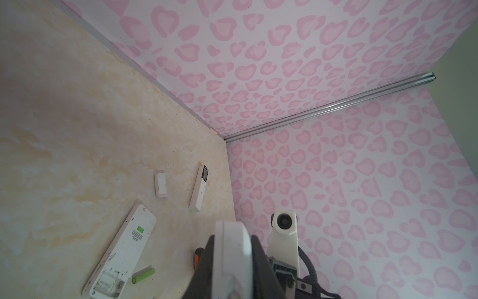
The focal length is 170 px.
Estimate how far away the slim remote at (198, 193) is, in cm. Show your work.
True size: about 15.1 cm
Edge pixels: (194, 211), (205, 166)
Apparent size = sqrt((205 - 194)^2 + (211 - 166)^2) = 46 px
Depth = focal length * true size / apparent size = 170 * 15.1 / 46 = 55.8 cm
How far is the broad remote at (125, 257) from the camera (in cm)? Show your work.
True size: about 5.7 cm
Edge pixels: (108, 247), (136, 264)
Apparent size = sqrt((136 - 108)^2 + (264 - 247)^2) = 33 px
Depth = focal length * true size / apparent size = 170 * 5.7 / 33 = 29.4 cm
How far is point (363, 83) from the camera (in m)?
0.723
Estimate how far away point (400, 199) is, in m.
0.678
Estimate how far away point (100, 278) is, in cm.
24.5
